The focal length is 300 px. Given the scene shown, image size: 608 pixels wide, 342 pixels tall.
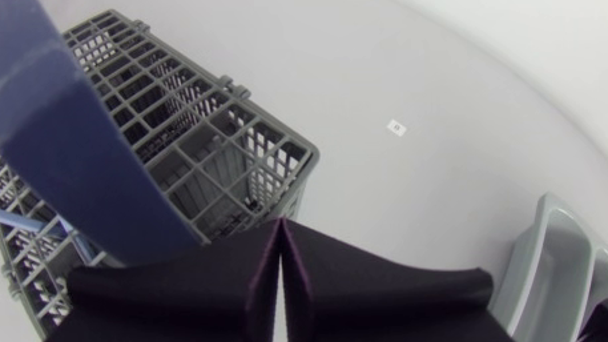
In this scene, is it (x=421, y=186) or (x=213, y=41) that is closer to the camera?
(x=421, y=186)

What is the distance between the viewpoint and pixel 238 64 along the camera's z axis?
32.9 cm

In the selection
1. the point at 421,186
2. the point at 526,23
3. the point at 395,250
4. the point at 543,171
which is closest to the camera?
the point at 395,250

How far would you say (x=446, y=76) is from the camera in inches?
14.05

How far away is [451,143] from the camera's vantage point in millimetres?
299

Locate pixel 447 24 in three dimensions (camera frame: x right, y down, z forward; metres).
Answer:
(0.250, -0.242, 0.431)

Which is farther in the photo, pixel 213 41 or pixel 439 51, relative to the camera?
pixel 439 51

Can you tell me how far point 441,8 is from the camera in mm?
420

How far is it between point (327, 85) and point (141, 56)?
0.215 m

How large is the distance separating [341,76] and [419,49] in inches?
5.68

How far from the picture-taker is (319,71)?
33.4 cm

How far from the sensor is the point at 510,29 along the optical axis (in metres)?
0.358

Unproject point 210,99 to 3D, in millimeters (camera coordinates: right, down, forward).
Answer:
(-46, -36, 143)

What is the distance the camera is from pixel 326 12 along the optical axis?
0.405m

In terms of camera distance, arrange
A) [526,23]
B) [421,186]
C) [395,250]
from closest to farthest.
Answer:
[395,250] → [421,186] → [526,23]

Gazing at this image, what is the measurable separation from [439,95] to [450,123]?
4.4 cm

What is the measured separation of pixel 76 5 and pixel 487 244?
0.746 metres

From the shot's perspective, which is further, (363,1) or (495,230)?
(363,1)

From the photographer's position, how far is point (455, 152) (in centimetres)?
29.3

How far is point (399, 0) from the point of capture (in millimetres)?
457

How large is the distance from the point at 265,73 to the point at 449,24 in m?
0.341

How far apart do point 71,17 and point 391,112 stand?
1.856 ft

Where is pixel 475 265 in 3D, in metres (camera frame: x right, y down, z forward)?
(0.154, 0.087, 0.232)
